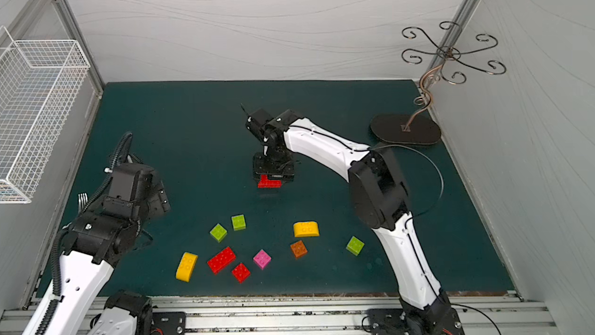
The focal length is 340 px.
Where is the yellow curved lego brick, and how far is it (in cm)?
(301, 228), 88.7 cm
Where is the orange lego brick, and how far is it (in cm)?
(299, 248), 85.3 cm
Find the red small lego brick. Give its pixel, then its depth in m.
(241, 272), 0.813 m
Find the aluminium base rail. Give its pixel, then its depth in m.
(281, 325), 0.763 m
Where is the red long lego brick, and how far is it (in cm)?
(219, 262), 82.6 cm
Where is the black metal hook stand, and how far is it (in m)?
(393, 128), 1.100 m
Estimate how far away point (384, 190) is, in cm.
60.3
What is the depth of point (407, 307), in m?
0.677
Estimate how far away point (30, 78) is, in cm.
80.7
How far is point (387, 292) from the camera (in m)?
0.804
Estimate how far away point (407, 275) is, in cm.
63.2
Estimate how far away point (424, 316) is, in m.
0.650
